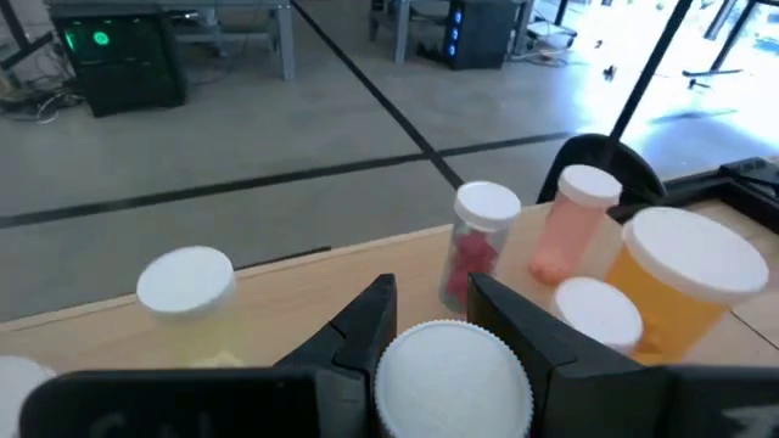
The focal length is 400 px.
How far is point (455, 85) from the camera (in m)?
2.83
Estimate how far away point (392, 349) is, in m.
0.07
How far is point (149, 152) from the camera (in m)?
1.86
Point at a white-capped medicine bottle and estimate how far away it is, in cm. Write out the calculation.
Position in the image: (453, 377)
Endpoints: (376, 378), (528, 378)
Span in pixels = 528 - 376 = 152 px
True span ≈ 2.5 cm
Depth = focal length · true span / span in pixels = 400 · 2.5 / 152 = 6.6 cm
